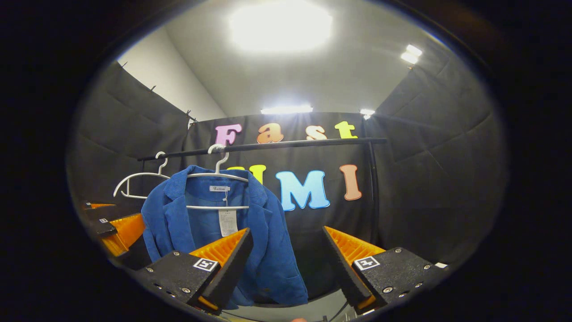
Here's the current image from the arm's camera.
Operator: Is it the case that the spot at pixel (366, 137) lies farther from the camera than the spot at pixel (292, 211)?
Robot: yep
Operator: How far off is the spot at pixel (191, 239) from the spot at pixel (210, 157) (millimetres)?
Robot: 1040 mm
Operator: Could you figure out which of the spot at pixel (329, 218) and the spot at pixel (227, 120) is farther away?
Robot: the spot at pixel (227, 120)
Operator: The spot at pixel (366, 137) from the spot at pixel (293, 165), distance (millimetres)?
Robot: 709 mm
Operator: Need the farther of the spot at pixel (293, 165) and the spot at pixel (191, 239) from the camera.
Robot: the spot at pixel (293, 165)
